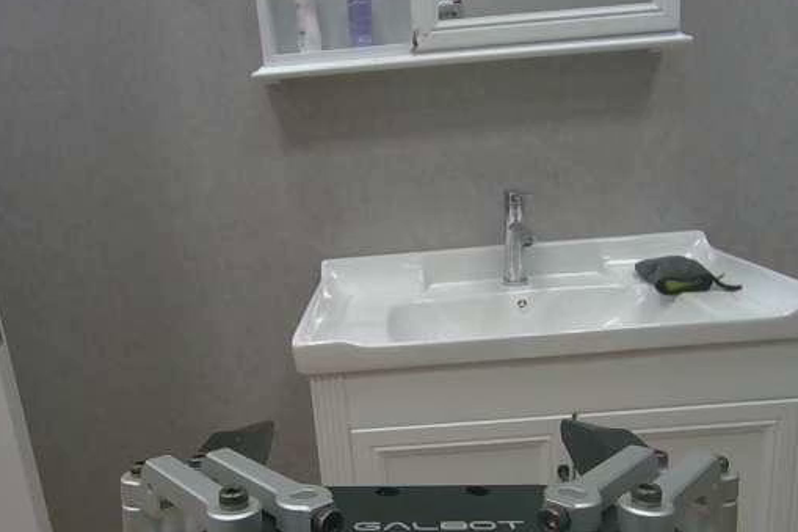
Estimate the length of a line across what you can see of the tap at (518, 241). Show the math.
Actual span ≈ 18.7 cm
Edges: (518, 285), (520, 192)
Span in the image = √((520 - 518)² + (285 - 192)²) = 93 px
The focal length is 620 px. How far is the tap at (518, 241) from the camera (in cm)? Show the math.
Distance from the camera = focal length × actual span / span in the image = 620 × 18.7 / 93 = 124.7 cm
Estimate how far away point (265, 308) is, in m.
1.340
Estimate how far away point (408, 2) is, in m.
1.184
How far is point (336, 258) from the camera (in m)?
1.311
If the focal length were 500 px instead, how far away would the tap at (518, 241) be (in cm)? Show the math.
Distance from the camera = focal length × actual span / span in the image = 500 × 18.7 / 93 = 100.5 cm
